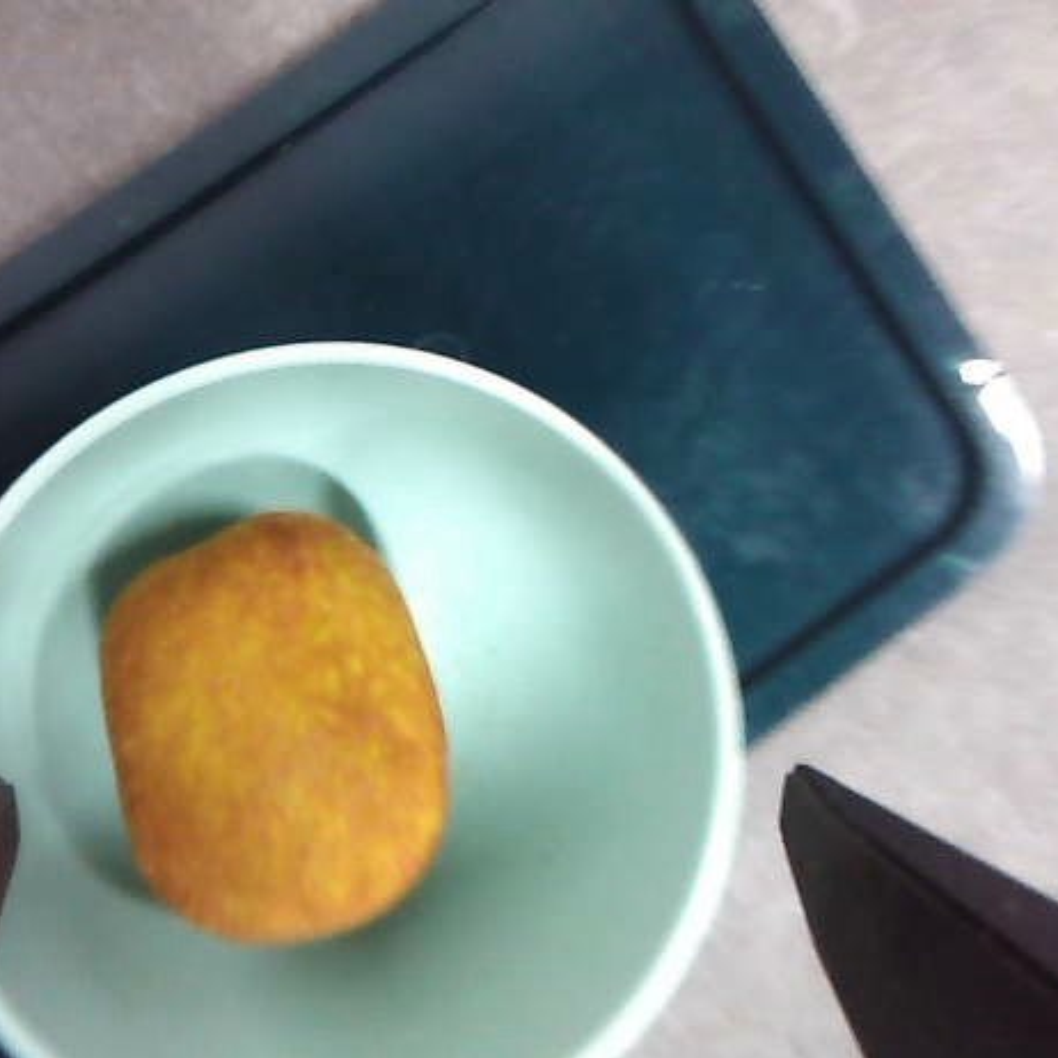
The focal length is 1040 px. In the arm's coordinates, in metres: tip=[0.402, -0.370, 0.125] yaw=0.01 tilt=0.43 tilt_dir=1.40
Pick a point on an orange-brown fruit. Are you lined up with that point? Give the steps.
Orange-brown fruit: at (275, 722)
Where the gripper would land: (390, 752)
Gap right in the picture ≈ -0.018 m
Gap up in the picture ≈ 0.005 m
Picture right, in the arm's axes = (cos(yaw), sin(yaw)) = (cos(0.01), sin(0.01)) = (1.000, 0.010)
Picture up, in the arm's axes = (-sin(yaw), cos(yaw)) = (-0.010, 1.000)
Move = gap right × picture right + gap up × picture up = -0.018 × (1.000, 0.010) + 0.005 × (-0.010, 1.000) = (-0.018, 0.005) m
New position = tip + move = (0.402, -0.370) + (-0.018, 0.005) = (0.384, -0.365) m
Length of the move = √((-0.018)² + 0.005²) = 0.019 m
Lined up (within 0.02 m)? 0.019 < 0.02, so yes
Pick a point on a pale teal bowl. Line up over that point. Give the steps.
Pale teal bowl: at (571, 527)
Where the gripper would land: (390, 752)
Gap right in the picture ≈ 0.032 m
Gap up in the picture ≈ 0.037 m
Picture right, in the arm's axes = (cos(yaw), sin(yaw)) = (cos(0.01), sin(0.01)) = (1.000, 0.010)
Picture up, in the arm's axes = (-sin(yaw), cos(yaw)) = (-0.010, 1.000)
Move = gap right × picture right + gap up × picture up = 0.032 × (1.000, 0.010) + 0.037 × (-0.010, 1.000) = (0.032, 0.037) m
New position = tip + move = (0.402, -0.370) + (0.032, 0.037) = (0.434, -0.333) m
Length of the move = √(0.032² + 0.037²) = 0.049 m
Lined up before moving (within 0.02 m)? 0.049 ≥ 0.02, so no
